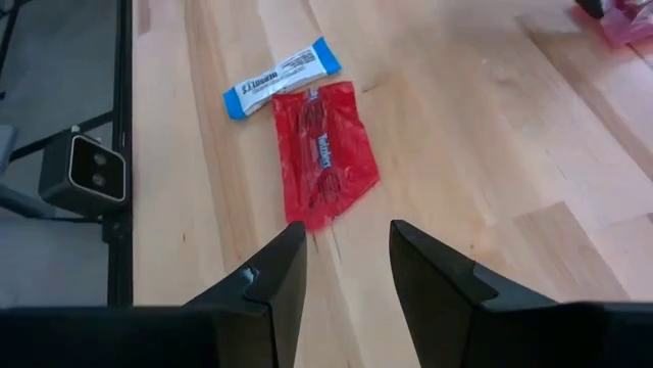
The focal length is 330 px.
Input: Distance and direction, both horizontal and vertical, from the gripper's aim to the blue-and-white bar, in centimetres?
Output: Left: 4.3 centimeters / up: 4.2 centimeters.
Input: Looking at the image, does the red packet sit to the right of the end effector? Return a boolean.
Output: False
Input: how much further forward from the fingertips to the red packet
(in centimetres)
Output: 11.9 centimeters.
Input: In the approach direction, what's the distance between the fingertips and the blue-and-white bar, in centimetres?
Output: 17.2 centimeters.
